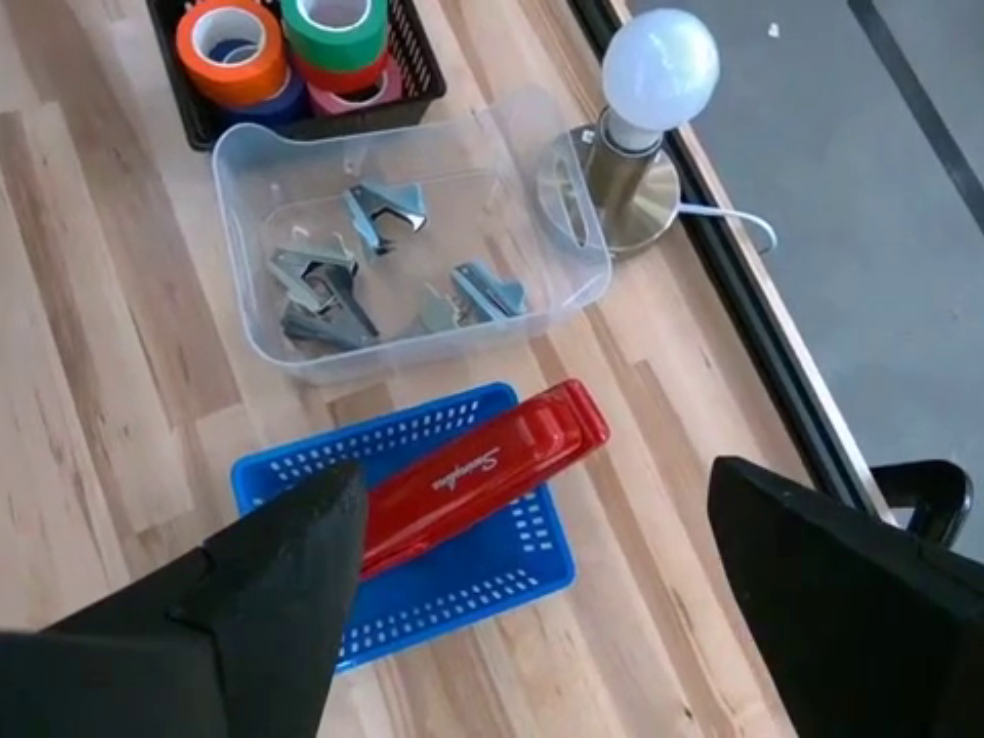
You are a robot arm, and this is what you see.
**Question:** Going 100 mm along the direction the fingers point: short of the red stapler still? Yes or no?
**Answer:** Yes.

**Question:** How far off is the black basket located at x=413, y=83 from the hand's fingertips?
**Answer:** About 397 mm.

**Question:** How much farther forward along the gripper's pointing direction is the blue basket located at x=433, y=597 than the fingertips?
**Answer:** About 210 mm.

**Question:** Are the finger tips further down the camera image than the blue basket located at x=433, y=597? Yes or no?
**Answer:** No.

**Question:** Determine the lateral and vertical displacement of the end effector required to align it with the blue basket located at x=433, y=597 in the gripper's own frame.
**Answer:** 42 mm to the left, 198 mm down.

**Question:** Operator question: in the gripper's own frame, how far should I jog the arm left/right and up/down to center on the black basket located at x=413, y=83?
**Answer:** 62 mm to the left, 77 mm up.

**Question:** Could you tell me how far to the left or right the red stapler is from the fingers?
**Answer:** 13 mm to the left.

